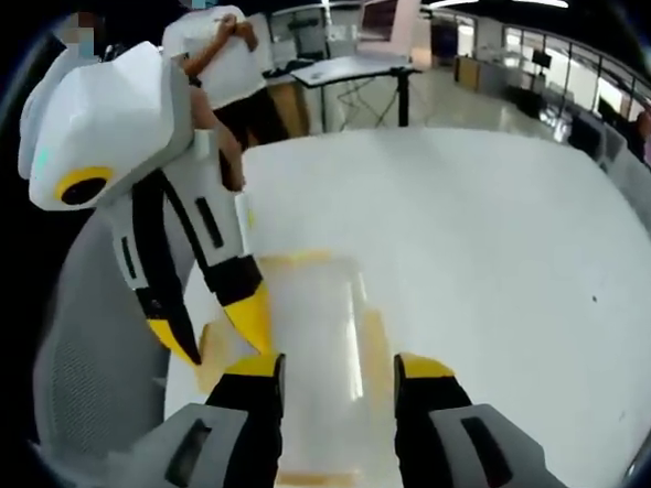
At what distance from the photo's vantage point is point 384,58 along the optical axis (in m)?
0.463

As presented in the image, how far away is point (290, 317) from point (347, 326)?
2.36 inches

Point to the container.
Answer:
[309, 339]

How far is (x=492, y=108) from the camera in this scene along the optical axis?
100.05 inches

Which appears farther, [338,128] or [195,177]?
[338,128]

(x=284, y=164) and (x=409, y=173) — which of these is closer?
(x=409, y=173)

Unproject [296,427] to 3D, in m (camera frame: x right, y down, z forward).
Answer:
(-0.028, 0.164, 0.161)

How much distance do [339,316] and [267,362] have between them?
14.1 cm

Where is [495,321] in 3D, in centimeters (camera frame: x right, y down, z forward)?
(17.7, 7.9, 18.7)

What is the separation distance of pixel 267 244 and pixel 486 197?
0.339m

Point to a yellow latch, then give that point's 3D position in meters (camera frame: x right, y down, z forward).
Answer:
(220, 350), at (-0.117, 0.116, 0.219)

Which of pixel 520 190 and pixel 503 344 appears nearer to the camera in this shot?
pixel 503 344

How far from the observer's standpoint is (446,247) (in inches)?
10.18

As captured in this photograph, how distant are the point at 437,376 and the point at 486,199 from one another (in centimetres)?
33.1

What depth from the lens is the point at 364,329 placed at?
213 millimetres

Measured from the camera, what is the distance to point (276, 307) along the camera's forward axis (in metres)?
0.245

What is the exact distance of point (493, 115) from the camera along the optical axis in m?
2.353

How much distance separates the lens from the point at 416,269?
0.811ft

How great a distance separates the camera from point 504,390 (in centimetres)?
13.9
